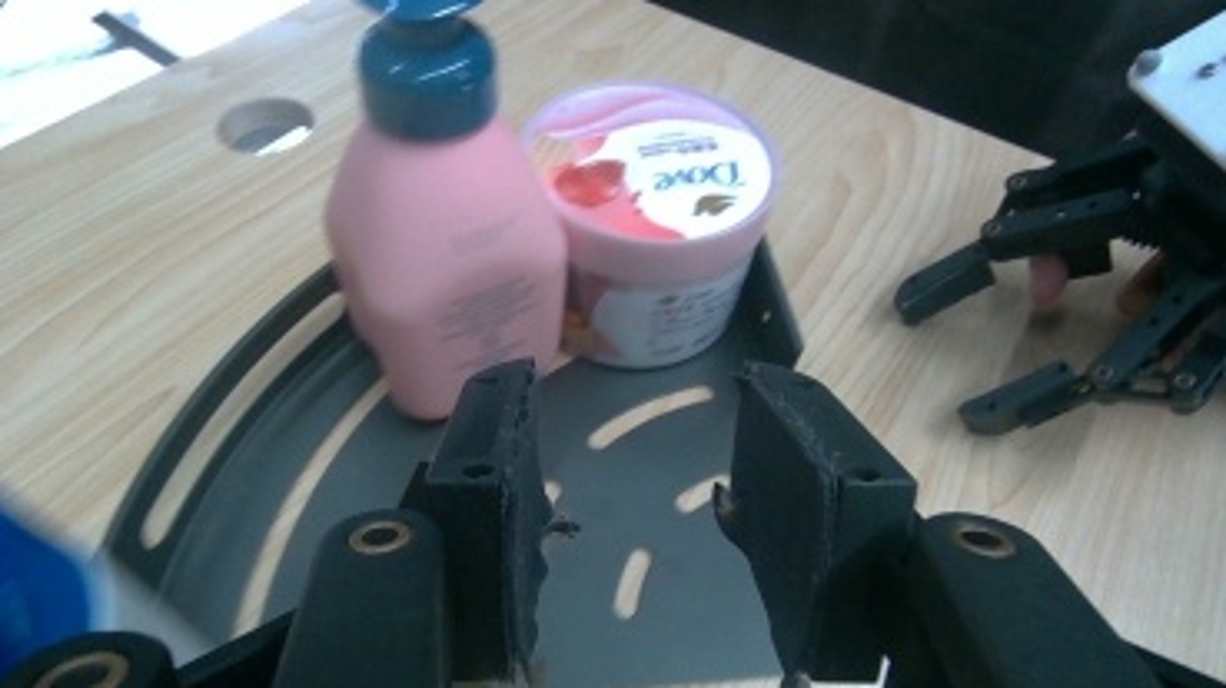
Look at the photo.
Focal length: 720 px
### How much jaw opening does the ice-cream tub require?
about 7.4 cm

### Checking: how far is the dark slotted tray from my camera right now?
about 26.6 cm

### Give the depth of the blue cap at (426, 51) relative to the camera.
about 18.4 cm

